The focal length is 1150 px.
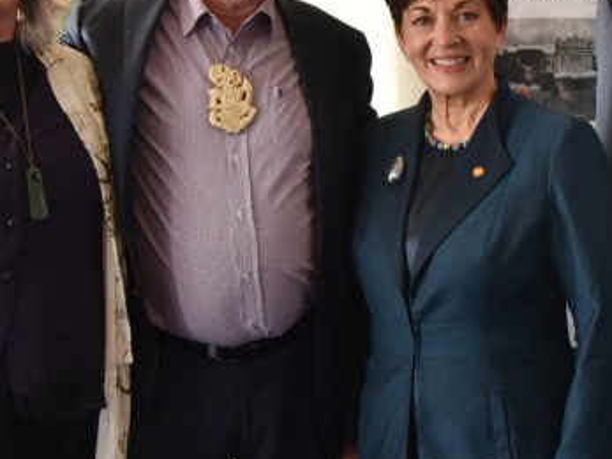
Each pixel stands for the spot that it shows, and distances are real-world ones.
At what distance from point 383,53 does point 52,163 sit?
1.15m

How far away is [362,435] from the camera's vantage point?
5.94 feet

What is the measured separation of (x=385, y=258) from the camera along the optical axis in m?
1.75

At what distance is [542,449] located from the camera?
1679 millimetres

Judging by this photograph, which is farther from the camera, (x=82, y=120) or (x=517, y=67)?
(x=517, y=67)

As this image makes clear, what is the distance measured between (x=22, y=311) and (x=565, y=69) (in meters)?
1.43

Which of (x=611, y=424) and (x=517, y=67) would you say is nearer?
(x=611, y=424)

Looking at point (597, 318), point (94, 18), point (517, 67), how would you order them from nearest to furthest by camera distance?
point (597, 318) < point (94, 18) < point (517, 67)

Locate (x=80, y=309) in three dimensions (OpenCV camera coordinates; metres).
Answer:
(-0.33, 0.12, 1.73)

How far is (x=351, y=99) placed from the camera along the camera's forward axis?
200cm

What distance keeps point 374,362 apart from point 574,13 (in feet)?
3.75

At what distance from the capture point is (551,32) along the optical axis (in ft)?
8.48

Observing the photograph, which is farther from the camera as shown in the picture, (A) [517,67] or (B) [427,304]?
(A) [517,67]

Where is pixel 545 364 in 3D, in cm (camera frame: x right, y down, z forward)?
(35, 20, 169)

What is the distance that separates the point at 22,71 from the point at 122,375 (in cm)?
49

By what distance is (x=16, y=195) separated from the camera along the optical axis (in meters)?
1.68

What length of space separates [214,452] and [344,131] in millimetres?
572

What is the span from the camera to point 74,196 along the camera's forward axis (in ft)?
5.68

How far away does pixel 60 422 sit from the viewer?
5.69 feet

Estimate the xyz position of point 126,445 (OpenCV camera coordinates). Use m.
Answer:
(-0.28, 0.34, 1.84)

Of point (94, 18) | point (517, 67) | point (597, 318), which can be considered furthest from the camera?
point (517, 67)

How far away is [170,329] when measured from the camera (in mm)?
1916

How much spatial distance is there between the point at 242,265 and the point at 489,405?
0.47 m
